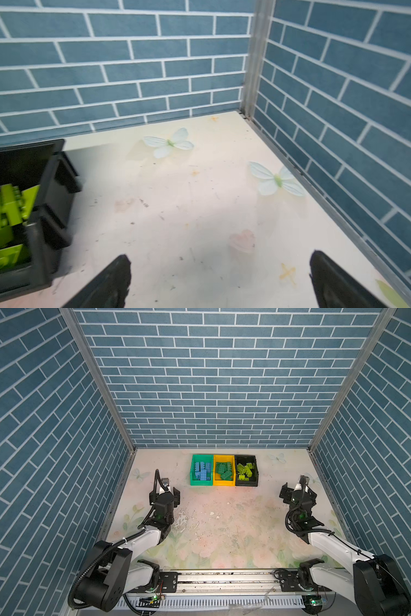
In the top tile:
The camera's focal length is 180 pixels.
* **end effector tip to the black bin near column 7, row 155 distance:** 35 cm
